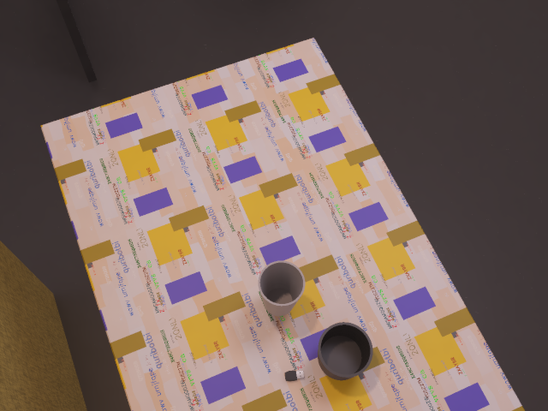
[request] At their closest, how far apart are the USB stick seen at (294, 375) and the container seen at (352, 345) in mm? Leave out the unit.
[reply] 28
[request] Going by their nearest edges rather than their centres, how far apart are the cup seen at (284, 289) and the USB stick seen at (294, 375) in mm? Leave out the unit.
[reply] 91
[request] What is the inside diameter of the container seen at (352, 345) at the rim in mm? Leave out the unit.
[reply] 77
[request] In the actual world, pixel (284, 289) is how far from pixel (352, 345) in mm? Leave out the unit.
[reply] 146
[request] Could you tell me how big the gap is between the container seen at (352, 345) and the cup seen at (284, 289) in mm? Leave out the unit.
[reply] 62
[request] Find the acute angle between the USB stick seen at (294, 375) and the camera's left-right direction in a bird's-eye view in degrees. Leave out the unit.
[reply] 8
